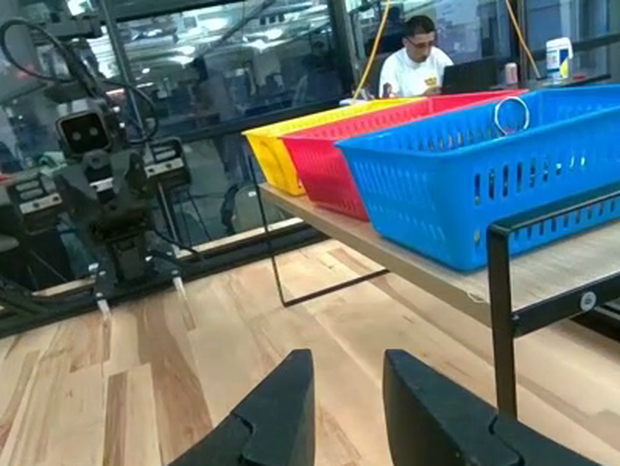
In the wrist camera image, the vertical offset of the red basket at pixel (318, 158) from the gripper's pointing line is 0.014 meters up.
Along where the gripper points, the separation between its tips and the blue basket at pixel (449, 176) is 0.104 meters.
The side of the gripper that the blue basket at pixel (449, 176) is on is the right.
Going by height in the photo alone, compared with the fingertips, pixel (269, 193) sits higher.
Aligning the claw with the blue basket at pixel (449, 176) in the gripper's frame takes 0.043 meters right and 0.025 meters up.
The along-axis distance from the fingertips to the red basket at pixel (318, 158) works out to 0.261 meters.
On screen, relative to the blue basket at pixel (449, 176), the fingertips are lower.
